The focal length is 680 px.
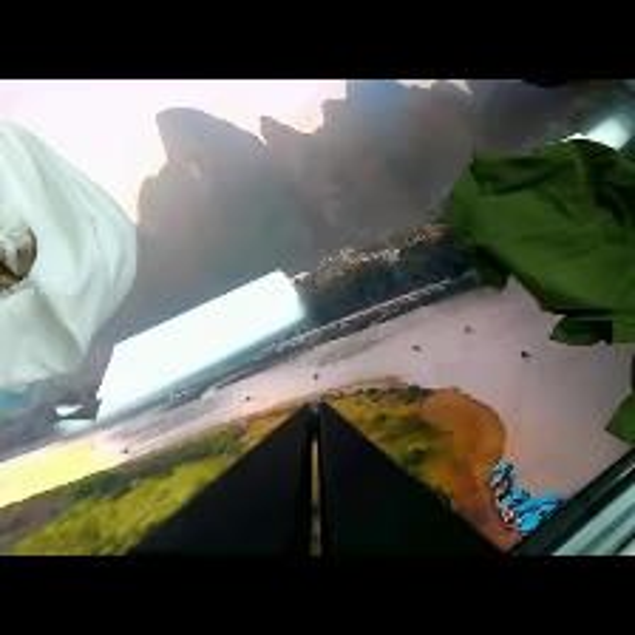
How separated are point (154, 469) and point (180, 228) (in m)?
0.263

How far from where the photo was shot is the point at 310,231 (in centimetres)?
78.6

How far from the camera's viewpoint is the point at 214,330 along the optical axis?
711 mm

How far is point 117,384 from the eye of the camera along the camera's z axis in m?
0.662

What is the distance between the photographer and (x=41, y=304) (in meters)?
0.566

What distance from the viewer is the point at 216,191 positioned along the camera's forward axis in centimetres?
76.1

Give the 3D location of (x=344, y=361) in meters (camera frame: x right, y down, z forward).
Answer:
(0.051, 0.035, 0.724)

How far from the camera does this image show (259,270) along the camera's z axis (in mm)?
751

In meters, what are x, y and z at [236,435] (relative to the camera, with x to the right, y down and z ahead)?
(-0.058, 0.103, 0.660)

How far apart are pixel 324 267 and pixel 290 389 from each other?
0.512ft

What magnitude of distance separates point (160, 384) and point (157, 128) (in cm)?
29.2

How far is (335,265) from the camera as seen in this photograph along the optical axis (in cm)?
77.6

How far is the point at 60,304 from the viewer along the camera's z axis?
0.568 meters

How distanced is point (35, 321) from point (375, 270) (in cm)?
38.0

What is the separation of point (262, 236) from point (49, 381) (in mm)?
279

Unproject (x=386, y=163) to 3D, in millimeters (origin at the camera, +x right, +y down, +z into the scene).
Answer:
(112, -204, 840)

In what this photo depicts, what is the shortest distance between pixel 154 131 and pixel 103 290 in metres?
0.228

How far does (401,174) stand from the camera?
84.1cm
